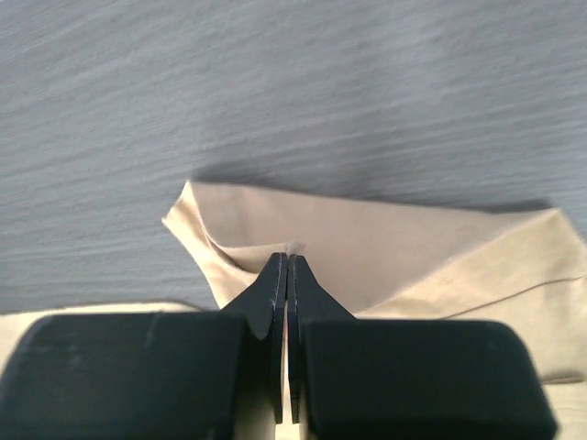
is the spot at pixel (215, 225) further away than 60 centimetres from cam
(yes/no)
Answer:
No
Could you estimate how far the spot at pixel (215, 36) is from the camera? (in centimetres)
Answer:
22.3 centimetres from the camera.
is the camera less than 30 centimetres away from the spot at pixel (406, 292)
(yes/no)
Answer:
Yes
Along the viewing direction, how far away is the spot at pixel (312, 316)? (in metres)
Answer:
Around 0.083 metres.
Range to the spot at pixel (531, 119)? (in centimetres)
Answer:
Close to 17.2 centimetres.
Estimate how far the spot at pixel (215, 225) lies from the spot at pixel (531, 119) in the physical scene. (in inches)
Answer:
About 7.3 inches apart.
